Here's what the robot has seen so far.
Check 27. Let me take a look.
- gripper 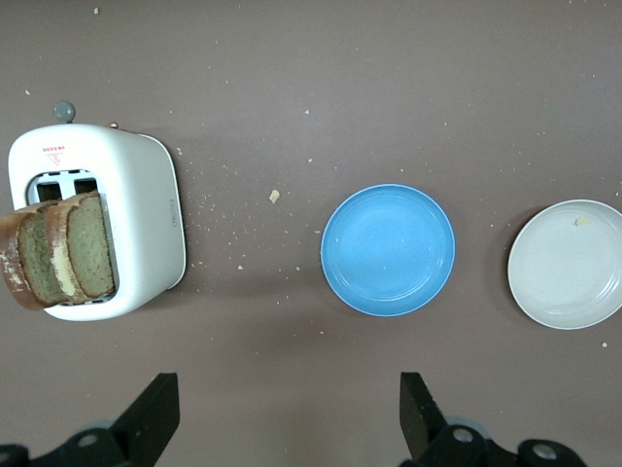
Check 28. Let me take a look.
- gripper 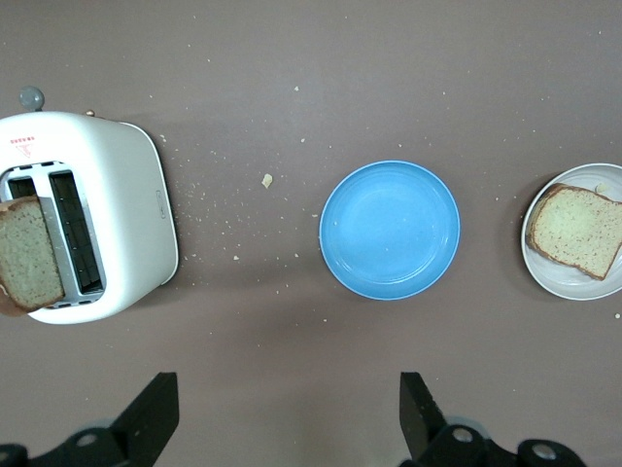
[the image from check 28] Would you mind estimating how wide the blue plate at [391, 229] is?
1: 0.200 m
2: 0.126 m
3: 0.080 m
1
